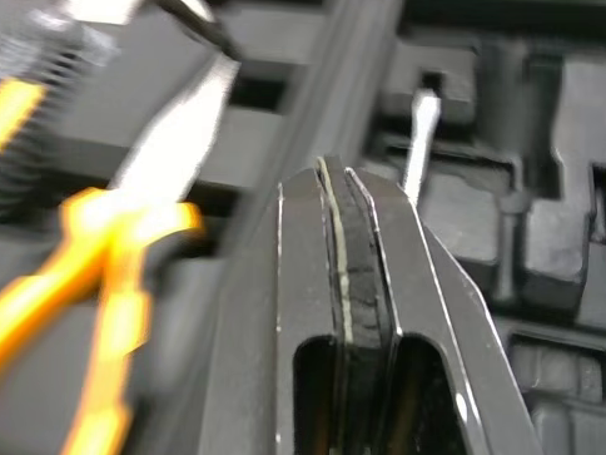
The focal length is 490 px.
[INFO] the surface at (297,203) z-depth: 7.1 centimeters
[INFO] true distance the surface at (208,277) to the surface at (297,203): 5.6 centimeters
[INFO] camera depth of the surface at (35,169): 14.8 centimeters
[INFO] farther from viewpoint the surface at (208,277) vs the surface at (309,68): The surface at (309,68)
[INFO] depth excess of the surface at (92,443) over the surface at (311,288): 4.1 centimeters
[INFO] the surface at (256,293) depth: 6.2 centimeters
